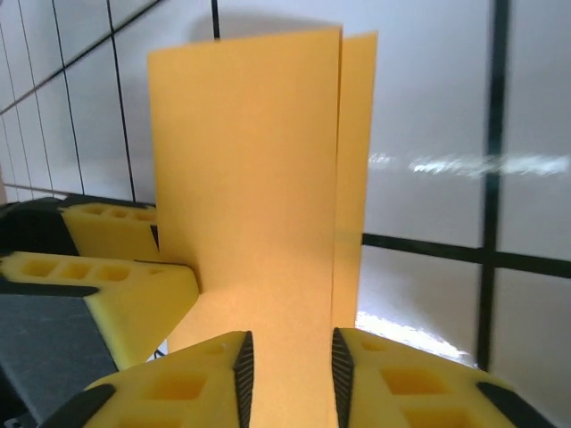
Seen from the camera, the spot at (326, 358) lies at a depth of 124 millimetres.
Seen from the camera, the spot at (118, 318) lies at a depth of 112 millimetres.
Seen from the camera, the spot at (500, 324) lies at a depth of 85 millimetres.
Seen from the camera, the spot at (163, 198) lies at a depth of 147 millimetres.
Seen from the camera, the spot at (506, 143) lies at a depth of 77 millimetres.
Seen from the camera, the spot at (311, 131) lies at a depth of 108 millimetres.
